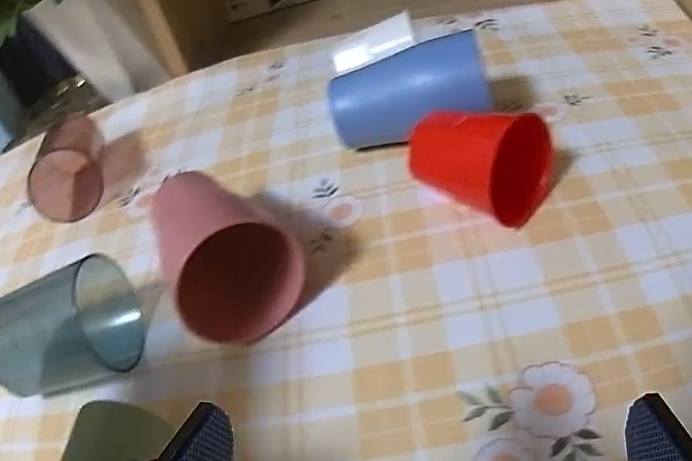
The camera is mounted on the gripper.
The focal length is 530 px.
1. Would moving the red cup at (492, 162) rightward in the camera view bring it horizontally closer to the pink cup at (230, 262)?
no
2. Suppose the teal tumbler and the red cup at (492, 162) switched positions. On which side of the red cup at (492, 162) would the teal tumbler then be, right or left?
right
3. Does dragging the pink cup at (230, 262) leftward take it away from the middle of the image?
yes
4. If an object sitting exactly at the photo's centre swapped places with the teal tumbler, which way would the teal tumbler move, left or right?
right
